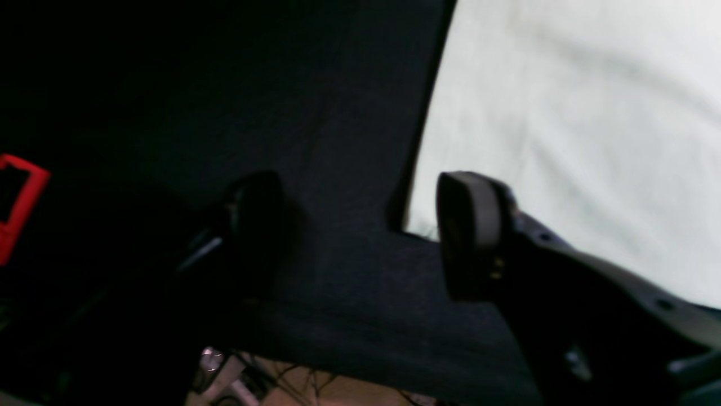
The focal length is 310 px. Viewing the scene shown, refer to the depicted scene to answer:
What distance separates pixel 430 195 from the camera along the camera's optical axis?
17.5cm

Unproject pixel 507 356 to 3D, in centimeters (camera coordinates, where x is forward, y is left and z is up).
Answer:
(16.1, -7.5, -7.9)

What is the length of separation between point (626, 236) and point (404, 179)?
0.139 metres

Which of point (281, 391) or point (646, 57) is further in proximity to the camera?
point (646, 57)

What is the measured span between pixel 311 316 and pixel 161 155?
4.81 inches

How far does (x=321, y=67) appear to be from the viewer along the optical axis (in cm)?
19.0

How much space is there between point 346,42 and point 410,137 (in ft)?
0.248

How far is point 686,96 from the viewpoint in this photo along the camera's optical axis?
0.212 m

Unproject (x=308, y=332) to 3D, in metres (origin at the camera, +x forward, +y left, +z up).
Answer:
(0.157, 0.029, -0.065)

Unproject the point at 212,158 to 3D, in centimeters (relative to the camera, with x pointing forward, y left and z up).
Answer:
(17.3, 8.7, 2.7)

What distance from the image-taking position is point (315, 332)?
15.7cm

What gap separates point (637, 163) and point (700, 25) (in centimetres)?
13.6

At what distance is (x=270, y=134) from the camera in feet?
0.585

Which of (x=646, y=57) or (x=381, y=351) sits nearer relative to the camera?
(x=381, y=351)

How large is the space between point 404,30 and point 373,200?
0.116 metres

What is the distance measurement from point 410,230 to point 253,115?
0.113m

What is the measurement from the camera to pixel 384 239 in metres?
0.171

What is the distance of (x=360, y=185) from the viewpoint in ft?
0.577

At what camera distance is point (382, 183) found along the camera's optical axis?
0.580ft

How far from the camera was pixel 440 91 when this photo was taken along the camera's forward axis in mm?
192
